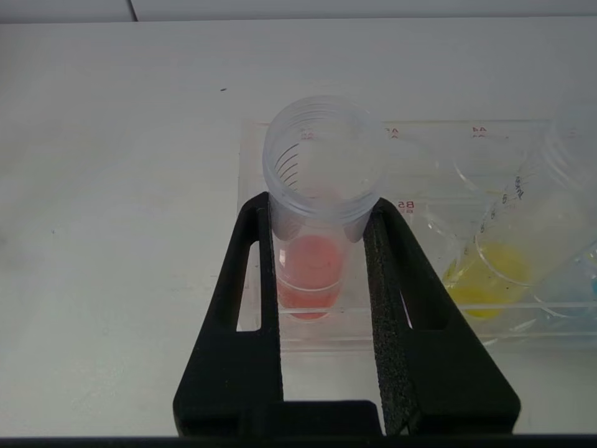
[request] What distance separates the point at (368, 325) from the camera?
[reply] 20.5 centimetres
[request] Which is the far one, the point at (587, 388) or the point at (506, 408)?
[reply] The point at (587, 388)
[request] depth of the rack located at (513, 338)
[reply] 20.6 centimetres
